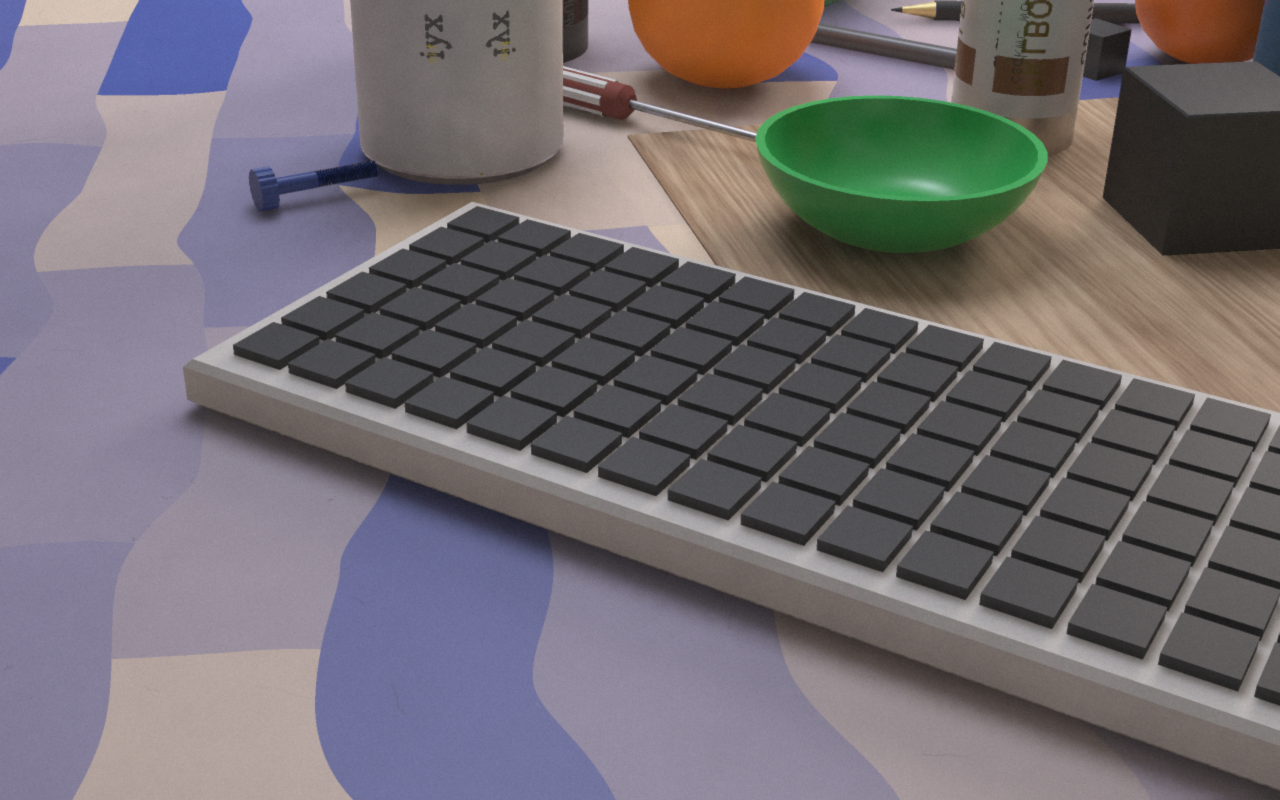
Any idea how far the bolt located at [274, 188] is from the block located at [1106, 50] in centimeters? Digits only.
34.9

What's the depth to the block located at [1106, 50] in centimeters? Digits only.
69.3

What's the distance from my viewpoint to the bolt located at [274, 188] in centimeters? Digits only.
56.0

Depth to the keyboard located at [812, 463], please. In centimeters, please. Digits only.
39.8

